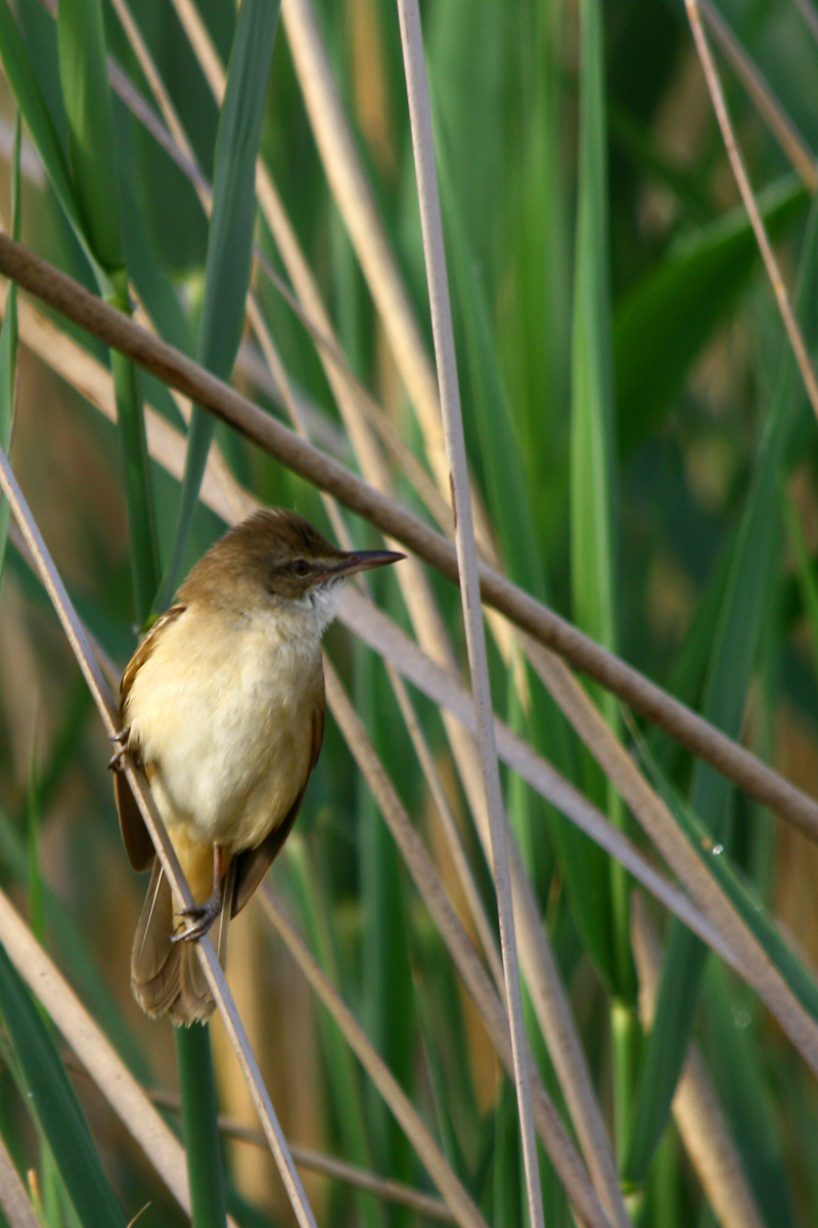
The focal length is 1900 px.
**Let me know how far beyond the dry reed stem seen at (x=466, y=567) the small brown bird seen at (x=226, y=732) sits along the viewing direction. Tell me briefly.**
It's 10.8 centimeters farther away.

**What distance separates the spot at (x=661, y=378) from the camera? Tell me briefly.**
78.4 centimeters, roughly.

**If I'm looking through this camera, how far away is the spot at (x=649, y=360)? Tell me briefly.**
That's 77.7 centimeters.

